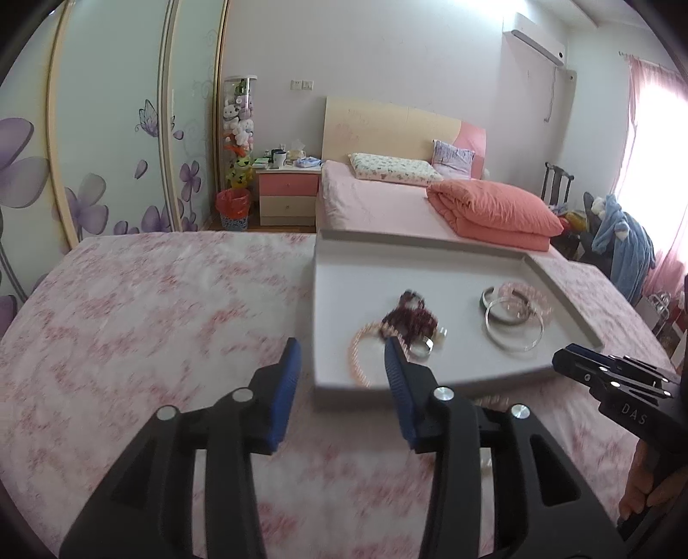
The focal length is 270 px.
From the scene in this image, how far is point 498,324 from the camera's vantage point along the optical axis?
0.25 meters

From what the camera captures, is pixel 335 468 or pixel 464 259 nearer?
pixel 335 468

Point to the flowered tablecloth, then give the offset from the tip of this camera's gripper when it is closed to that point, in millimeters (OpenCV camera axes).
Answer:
(142, 310), offset (-203, -5, 80)

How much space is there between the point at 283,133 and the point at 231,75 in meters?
0.71

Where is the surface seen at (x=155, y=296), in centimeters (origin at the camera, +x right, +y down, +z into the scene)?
(-19.9, 1.7, 22.9)

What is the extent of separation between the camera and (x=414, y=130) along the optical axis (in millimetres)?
1872

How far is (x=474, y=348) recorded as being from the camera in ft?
0.73

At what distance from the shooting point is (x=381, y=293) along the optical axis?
0.27m

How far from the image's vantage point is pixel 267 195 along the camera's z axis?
179.2 centimetres

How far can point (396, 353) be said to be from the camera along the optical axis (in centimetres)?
9.9

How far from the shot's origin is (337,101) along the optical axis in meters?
1.69

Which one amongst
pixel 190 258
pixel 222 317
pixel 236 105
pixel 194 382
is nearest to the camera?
pixel 194 382

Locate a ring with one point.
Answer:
[422,346]

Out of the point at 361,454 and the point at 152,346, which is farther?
the point at 152,346

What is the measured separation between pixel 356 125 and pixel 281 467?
2.15m

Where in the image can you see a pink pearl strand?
(359,348)

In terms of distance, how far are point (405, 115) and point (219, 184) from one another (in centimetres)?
163.6

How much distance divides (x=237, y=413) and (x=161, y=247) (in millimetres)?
336

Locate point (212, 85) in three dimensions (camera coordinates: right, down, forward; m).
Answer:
(-0.982, -1.469, 1.405)

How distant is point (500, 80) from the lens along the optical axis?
1.62m
